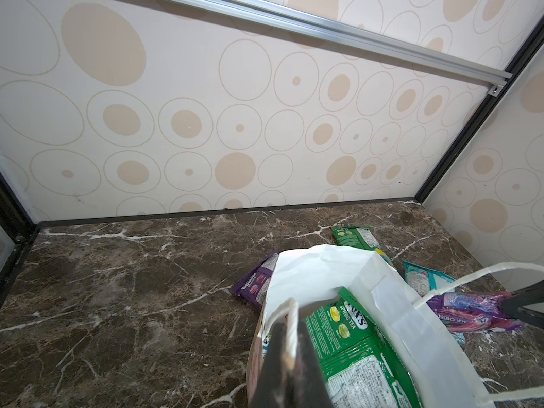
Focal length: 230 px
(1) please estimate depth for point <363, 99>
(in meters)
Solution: about 0.568 meters
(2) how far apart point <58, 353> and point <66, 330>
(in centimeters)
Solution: about 3.1 centimeters
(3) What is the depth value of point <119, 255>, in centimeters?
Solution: about 48.5 centimeters
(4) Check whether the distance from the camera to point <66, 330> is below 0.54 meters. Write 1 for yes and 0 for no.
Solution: 1
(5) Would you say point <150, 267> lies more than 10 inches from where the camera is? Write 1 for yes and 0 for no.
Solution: 1
